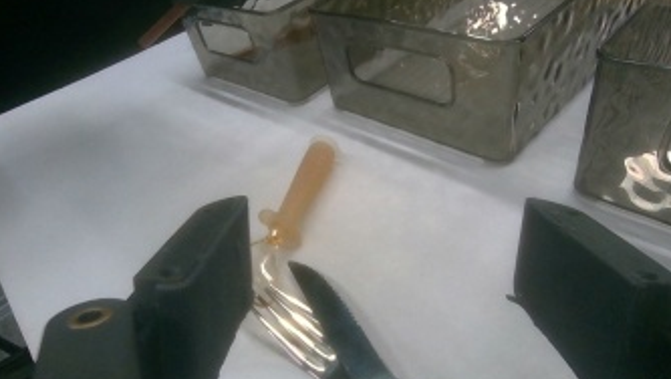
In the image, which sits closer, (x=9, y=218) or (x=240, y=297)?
(x=240, y=297)

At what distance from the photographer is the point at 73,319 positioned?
6.5 centimetres

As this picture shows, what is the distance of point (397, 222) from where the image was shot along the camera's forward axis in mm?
240

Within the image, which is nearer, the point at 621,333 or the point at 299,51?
the point at 621,333

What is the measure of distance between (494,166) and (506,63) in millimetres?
66

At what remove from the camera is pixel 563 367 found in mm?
165

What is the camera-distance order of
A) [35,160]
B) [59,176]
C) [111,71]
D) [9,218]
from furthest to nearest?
[111,71] → [35,160] → [59,176] → [9,218]

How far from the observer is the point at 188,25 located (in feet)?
1.33

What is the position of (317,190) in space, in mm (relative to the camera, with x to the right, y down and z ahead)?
(-11, 1, 270)

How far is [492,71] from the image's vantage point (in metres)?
0.22

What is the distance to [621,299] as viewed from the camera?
0.07m

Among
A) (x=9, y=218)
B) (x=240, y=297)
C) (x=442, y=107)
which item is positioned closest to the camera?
(x=240, y=297)

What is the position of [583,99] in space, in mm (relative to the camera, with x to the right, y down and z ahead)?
(165, -59, 287)

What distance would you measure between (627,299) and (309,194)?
20.9 cm

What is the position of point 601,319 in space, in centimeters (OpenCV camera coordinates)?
(4.5, 2.2, 7.3)

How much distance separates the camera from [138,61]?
51.0 cm

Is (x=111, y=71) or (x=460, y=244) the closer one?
(x=460, y=244)

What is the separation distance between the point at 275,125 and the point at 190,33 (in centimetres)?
14.6

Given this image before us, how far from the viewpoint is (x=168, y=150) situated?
348mm

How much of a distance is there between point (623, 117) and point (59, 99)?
1.670 ft

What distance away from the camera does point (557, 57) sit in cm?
24.5

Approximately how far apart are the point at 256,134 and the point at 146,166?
8.8cm

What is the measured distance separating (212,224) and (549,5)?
43.3 centimetres
